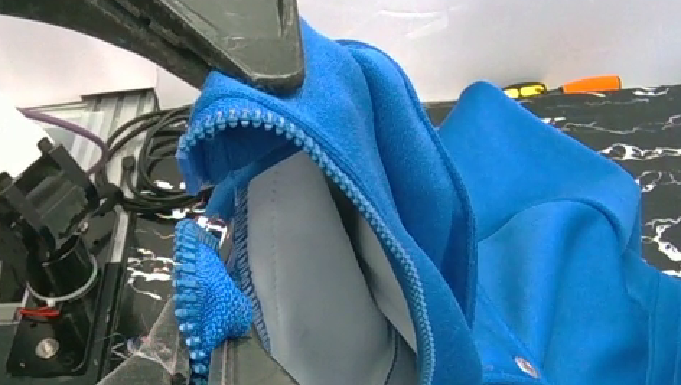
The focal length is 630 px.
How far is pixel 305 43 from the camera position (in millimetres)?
149

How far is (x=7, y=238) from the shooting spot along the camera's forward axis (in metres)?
0.457

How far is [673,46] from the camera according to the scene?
2.739 feet

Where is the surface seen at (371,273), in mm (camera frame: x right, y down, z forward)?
(8, 22, 168)

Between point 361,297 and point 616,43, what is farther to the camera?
point 616,43

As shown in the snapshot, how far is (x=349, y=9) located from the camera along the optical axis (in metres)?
0.758

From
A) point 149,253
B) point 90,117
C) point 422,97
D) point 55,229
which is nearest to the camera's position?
point 55,229

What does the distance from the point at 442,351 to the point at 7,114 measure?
41.4 centimetres

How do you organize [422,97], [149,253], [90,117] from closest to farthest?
[149,253], [90,117], [422,97]

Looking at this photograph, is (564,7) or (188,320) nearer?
(188,320)

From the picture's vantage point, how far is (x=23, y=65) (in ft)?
2.477

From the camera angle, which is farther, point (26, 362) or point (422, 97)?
point (422, 97)

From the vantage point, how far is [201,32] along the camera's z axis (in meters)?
0.137

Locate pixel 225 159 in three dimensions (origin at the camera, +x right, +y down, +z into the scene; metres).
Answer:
(-0.024, -0.007, 0.130)

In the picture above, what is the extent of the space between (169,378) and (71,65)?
0.771 meters

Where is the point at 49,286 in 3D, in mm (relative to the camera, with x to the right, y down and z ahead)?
(-249, 80, 501)

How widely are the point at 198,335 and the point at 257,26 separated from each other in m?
0.074

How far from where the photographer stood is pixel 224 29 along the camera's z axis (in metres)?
0.139

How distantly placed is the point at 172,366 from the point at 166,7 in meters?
0.084

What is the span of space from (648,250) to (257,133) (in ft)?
1.827

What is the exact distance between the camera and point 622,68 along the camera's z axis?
848 millimetres

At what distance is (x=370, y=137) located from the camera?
0.154 metres

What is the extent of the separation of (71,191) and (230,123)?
0.407 meters
